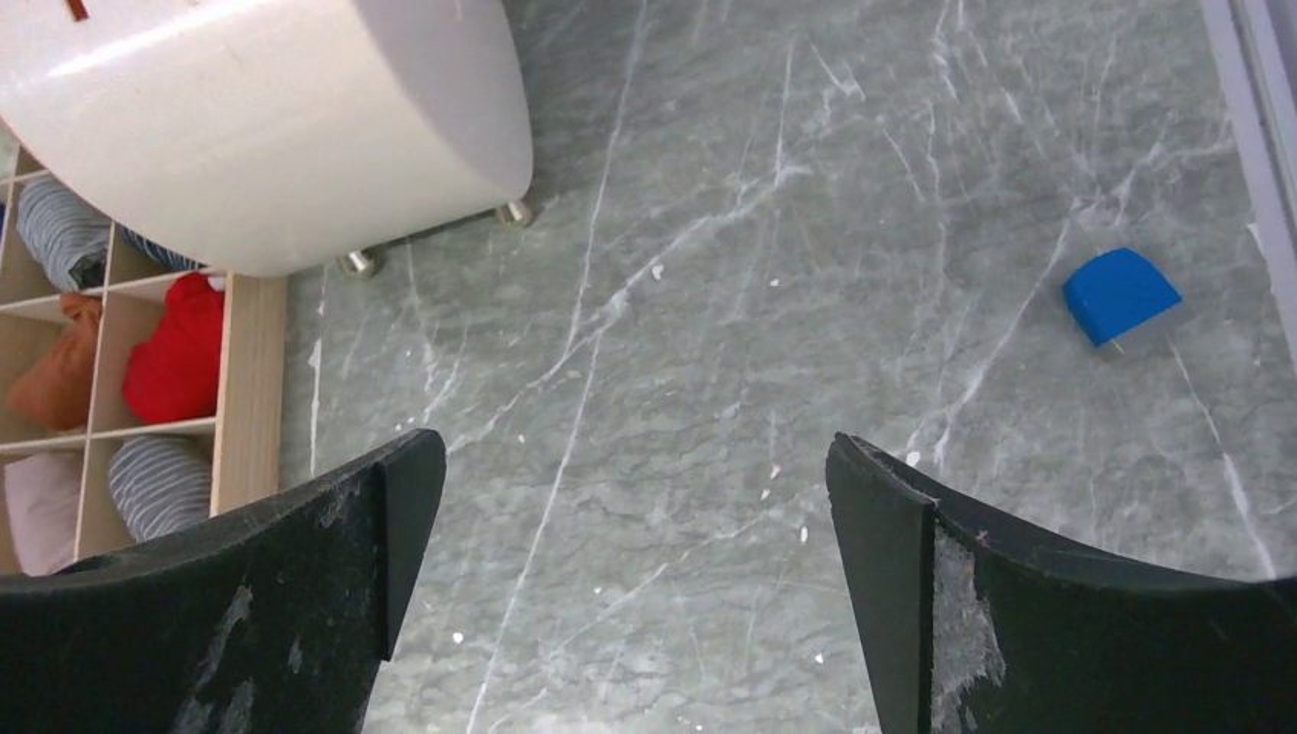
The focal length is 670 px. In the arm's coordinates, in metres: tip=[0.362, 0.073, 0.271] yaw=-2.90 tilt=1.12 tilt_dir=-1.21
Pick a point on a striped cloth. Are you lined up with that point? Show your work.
Striped cloth: at (159, 467)
Where the gripper would land, going straight down: (764, 494)
Gap right in the picture ≈ -0.395 m
Gap up in the picture ≈ 0.020 m
Picture right, in the arm's axes = (cos(yaw), sin(yaw)) = (cos(-2.90), sin(-2.90)) = (-0.971, -0.239)
Picture up, in the arm's axes = (-sin(yaw), cos(yaw)) = (0.239, -0.971)
Move = gap right · picture right + gap up · picture up = -0.395 · (-0.971, -0.239) + 0.020 · (0.239, -0.971) = (0.388, 0.075) m
Goal = tip + move = (0.362, 0.073) + (0.388, 0.075) = (0.750, 0.148) m
Length of the move = √(0.388² + 0.075²) = 0.395 m
Lined up (within 0.02 m)? 0.395 ≥ 0.02, so no
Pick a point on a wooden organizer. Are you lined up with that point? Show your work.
Wooden organizer: at (236, 435)
Where the gripper would land, going straight down: (764, 494)
Gap right in the picture ≈ -0.344 m
Gap up in the picture ≈ 0.041 m
Picture right, in the arm's axes = (cos(yaw), sin(yaw)) = (cos(-2.90), sin(-2.90)) = (-0.971, -0.239)
Picture up, in the arm's axes = (-sin(yaw), cos(yaw)) = (0.239, -0.971)
Move = gap right · picture right + gap up · picture up = -0.344 · (-0.971, -0.239) + 0.041 · (0.239, -0.971) = (0.344, 0.042) m
Goal = tip + move = (0.362, 0.073) + (0.344, 0.042) = (0.706, 0.115) m
Length of the move = √(0.344² + 0.042²) = 0.347 m
Lined up (within 0.02 m)? 0.347 ≥ 0.02, so no
